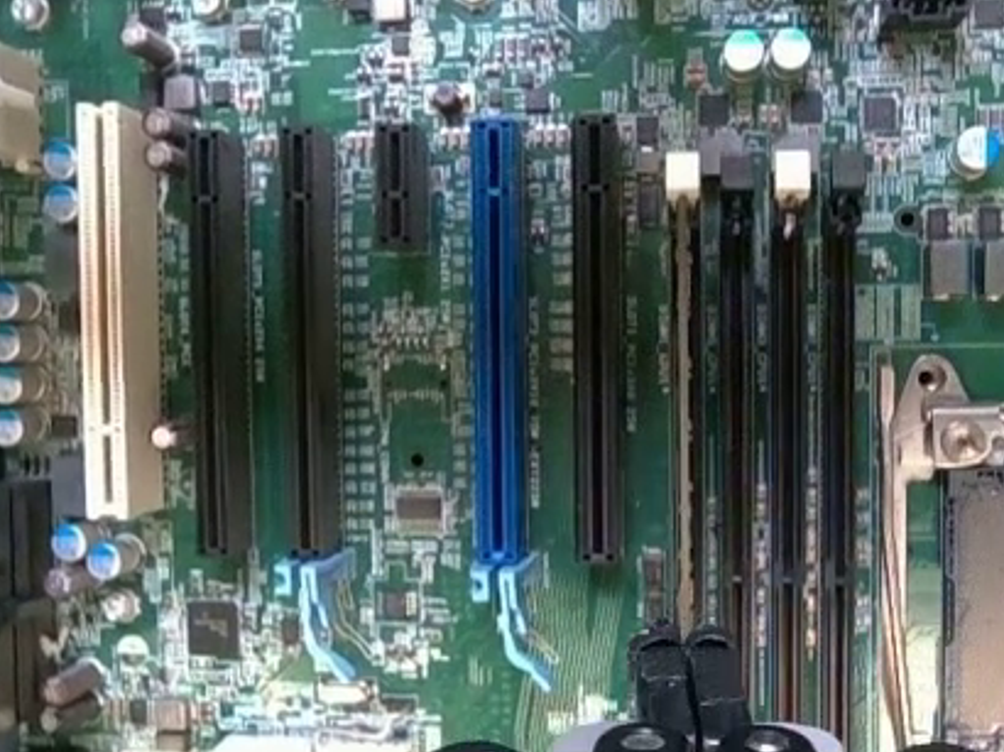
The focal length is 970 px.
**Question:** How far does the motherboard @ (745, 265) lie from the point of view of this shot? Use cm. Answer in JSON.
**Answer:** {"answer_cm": 19.5}

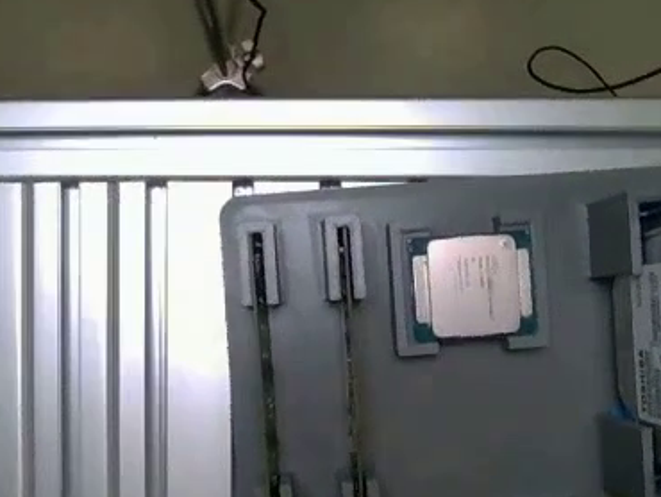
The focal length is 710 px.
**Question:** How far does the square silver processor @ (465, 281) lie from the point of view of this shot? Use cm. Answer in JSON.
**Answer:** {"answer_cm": 29.4}

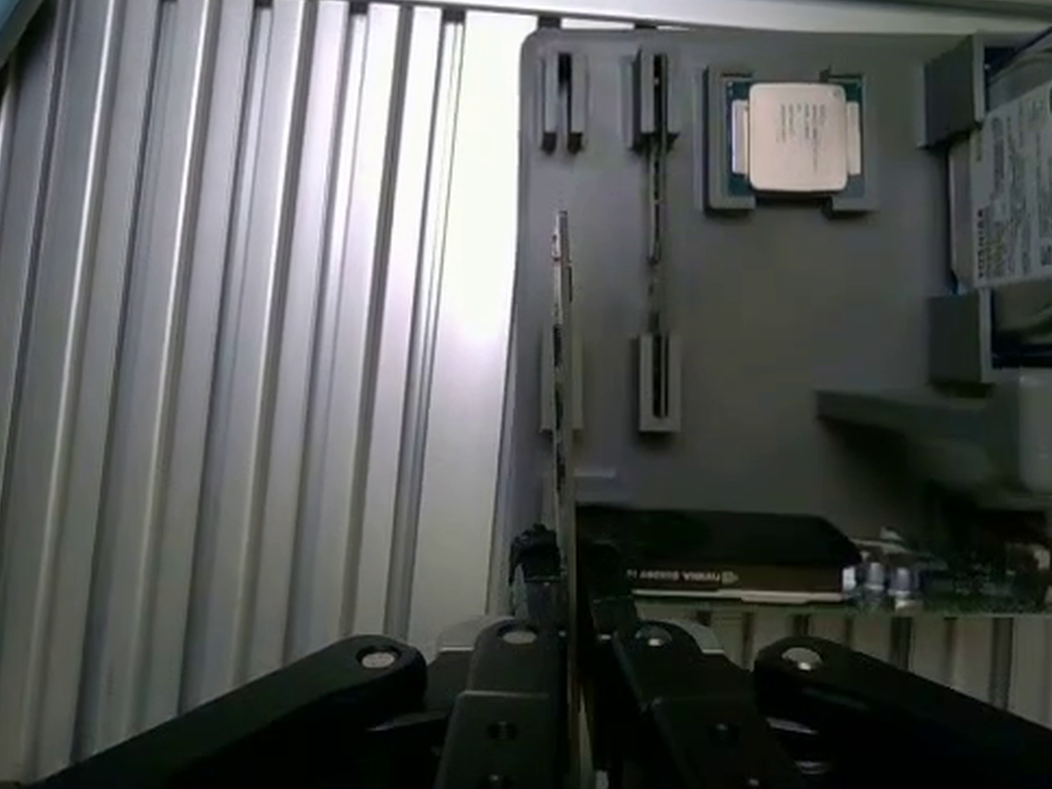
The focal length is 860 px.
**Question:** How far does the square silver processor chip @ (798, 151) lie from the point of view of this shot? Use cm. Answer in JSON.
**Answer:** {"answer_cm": 32.4}

